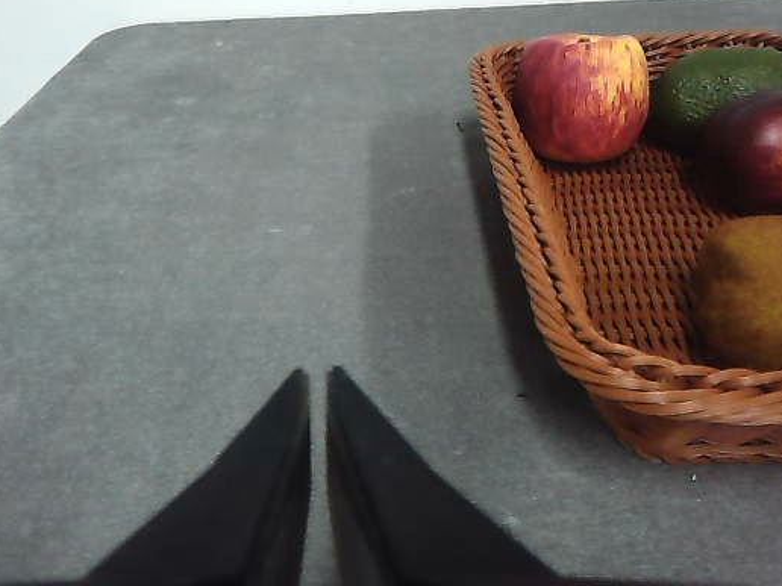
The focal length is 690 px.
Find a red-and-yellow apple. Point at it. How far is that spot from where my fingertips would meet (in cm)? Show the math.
Where the fingertips would meet: pixel (324, 388), depth ≈ 12.3 cm
Red-and-yellow apple: pixel (582, 82), depth ≈ 35.3 cm
Ahead = object depth − fingertip depth = 35.3 − 12.3 = 23.0 cm
Right of the fingertips ≈ 13.4 cm
Down from the fingertips ≈ -10.2 cm
Distance = √(ahead² + right² + down²) = √(23.0² + 13.4² + (-10.2)²) = 28.5 cm
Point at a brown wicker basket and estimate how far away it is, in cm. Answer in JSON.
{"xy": [608, 233], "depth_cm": 33.7}
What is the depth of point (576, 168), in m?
0.388
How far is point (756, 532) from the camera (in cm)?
21.7
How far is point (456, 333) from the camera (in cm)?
30.1
